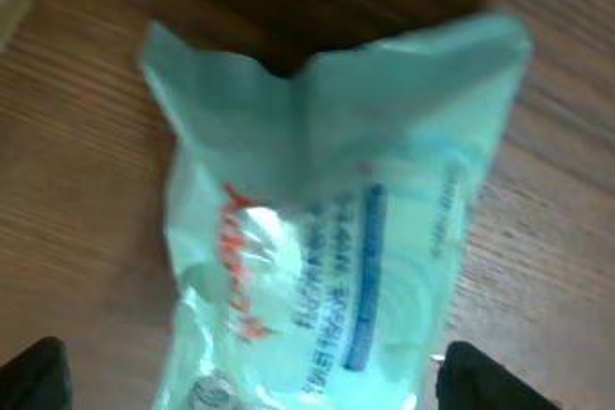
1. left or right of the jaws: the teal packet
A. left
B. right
B.
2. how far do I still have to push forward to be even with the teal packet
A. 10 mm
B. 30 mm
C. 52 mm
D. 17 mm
B.
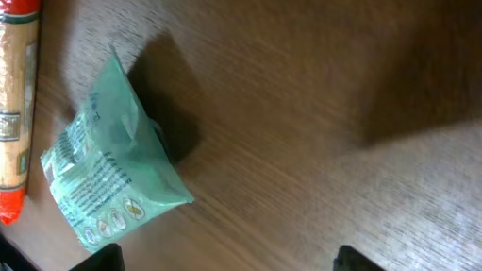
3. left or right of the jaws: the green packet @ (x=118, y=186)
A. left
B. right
A.
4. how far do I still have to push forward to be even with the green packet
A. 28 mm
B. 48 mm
B.
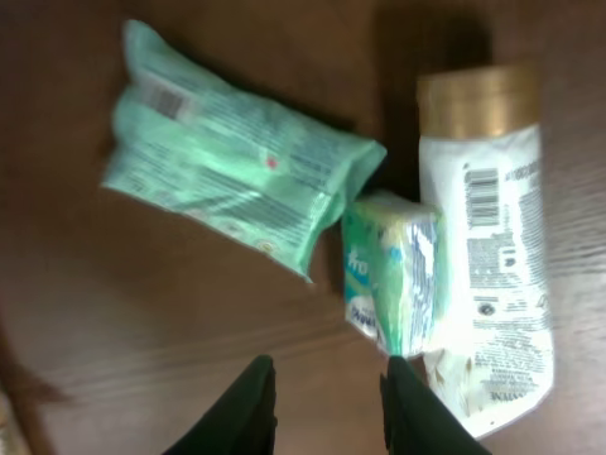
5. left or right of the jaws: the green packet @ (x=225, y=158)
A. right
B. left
B.
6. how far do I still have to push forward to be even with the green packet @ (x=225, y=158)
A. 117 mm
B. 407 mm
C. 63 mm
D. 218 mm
A.
